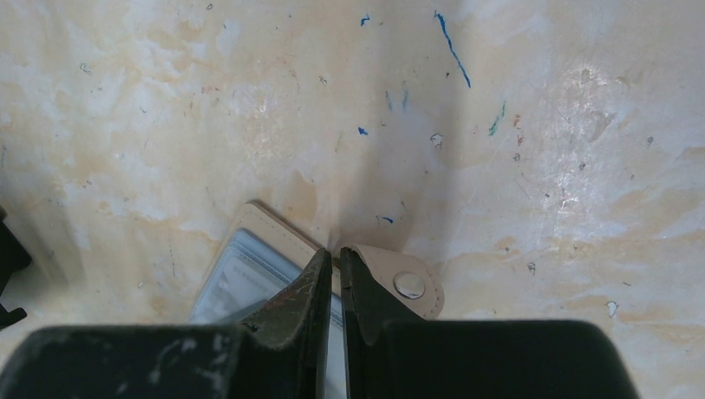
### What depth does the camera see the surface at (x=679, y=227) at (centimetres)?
I'd say 12 centimetres.

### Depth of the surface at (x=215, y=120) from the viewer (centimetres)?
Depth: 15 centimetres.

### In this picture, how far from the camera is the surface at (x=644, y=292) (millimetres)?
Estimated at 126 millimetres.

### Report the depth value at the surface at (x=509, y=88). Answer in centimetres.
Looks like 12 centimetres.

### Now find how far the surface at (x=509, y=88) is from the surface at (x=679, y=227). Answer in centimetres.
Somewhere around 7 centimetres.

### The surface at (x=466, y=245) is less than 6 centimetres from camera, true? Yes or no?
No.

